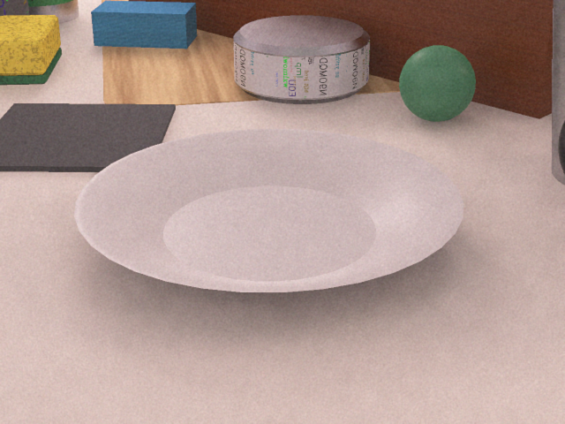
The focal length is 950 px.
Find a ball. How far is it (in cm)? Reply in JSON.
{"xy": [437, 83], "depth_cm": 51.8}
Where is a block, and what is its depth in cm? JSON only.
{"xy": [144, 24], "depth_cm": 67.8}
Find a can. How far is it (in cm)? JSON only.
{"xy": [301, 59], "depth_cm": 55.6}
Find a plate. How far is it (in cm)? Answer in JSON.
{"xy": [268, 210], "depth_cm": 42.9}
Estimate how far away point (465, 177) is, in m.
0.47
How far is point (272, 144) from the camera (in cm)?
47.1
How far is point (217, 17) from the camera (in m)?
0.71
